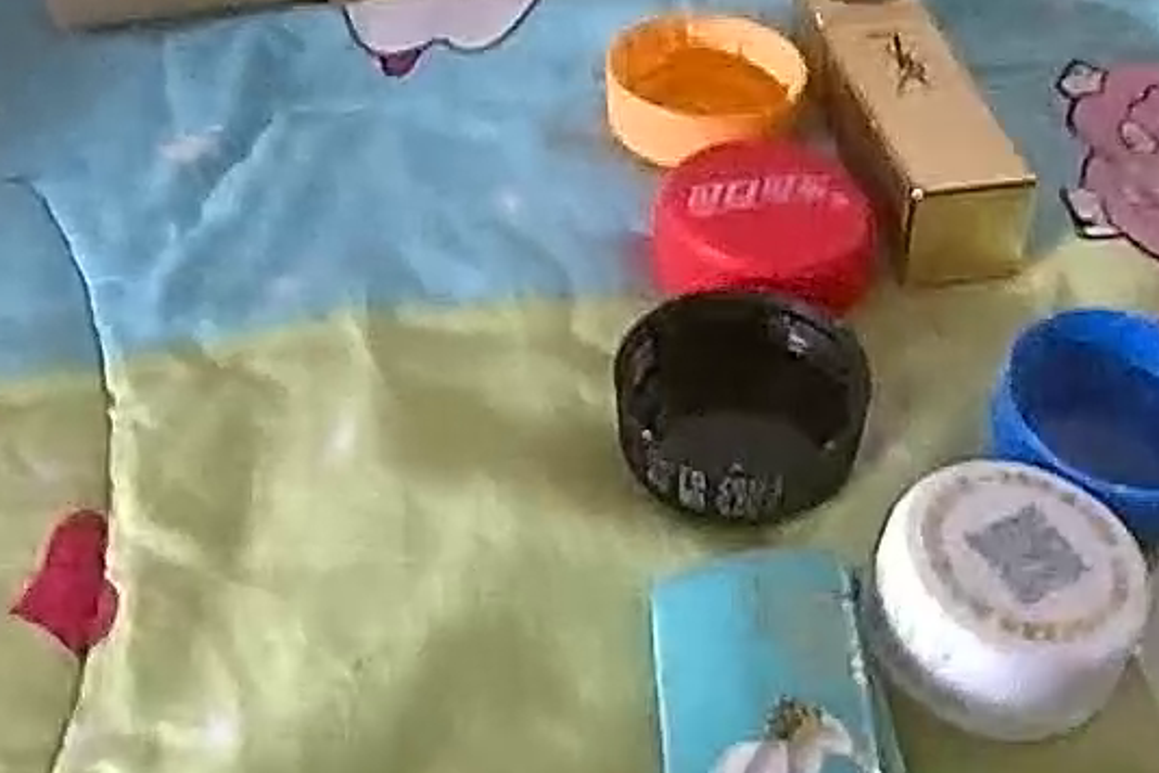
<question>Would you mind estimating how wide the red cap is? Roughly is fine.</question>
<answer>3 cm.</answer>
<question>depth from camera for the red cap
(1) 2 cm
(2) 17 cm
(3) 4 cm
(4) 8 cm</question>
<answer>(2) 17 cm</answer>
